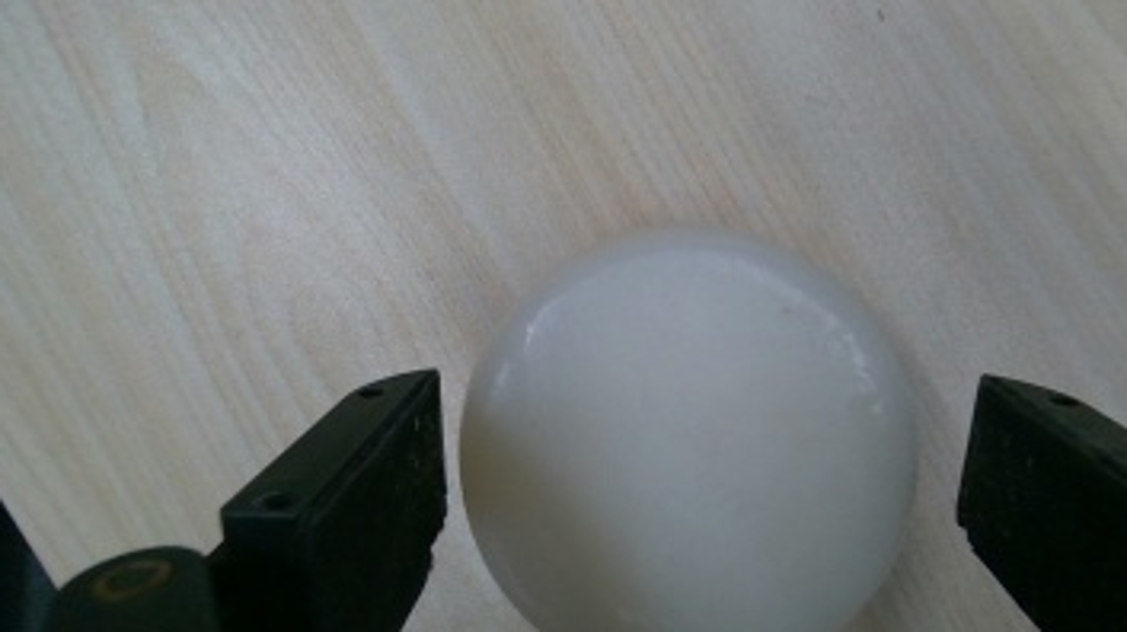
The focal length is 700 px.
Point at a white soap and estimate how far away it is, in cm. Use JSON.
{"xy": [688, 445], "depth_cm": 9.2}
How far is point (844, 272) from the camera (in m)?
0.126
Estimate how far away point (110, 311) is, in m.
0.129
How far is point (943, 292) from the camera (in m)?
0.126
